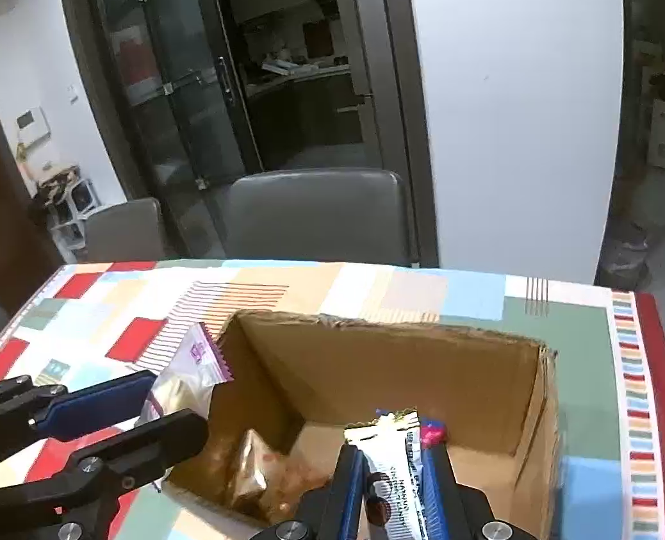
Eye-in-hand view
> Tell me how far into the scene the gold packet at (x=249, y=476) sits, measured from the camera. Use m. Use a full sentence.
Along the camera's viewing axis, the gold packet at (x=249, y=476) is 0.274 m out.
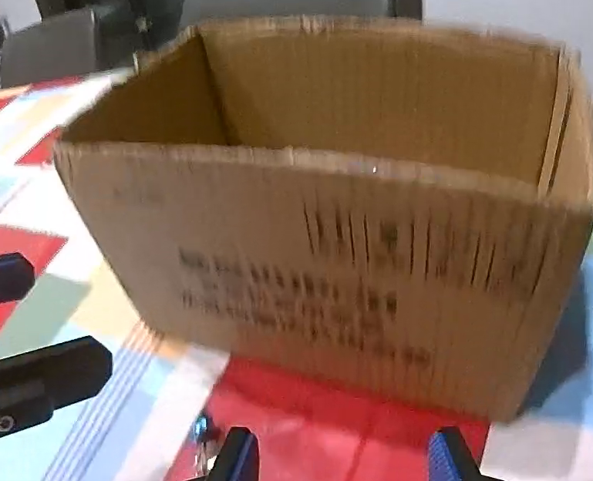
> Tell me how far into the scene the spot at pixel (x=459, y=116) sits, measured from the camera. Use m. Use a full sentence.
Along the camera's viewing axis, the spot at pixel (x=459, y=116) is 0.266 m out.
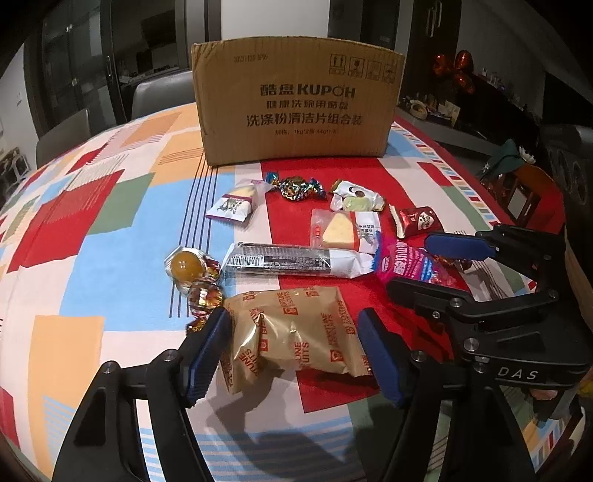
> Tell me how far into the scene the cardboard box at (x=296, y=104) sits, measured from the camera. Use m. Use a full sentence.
Along the camera's viewing axis, the cardboard box at (x=296, y=104) is 0.207 m out.
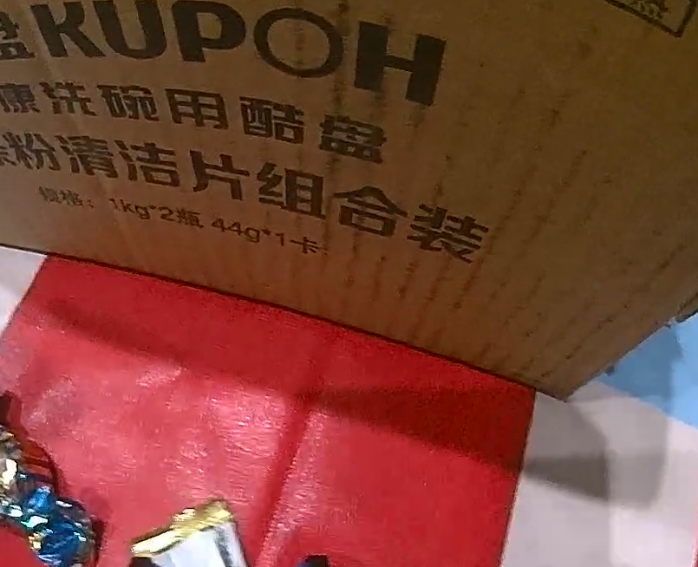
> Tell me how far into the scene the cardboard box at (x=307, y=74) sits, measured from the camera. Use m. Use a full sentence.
Along the camera's viewing axis, the cardboard box at (x=307, y=74) is 0.079 m out.
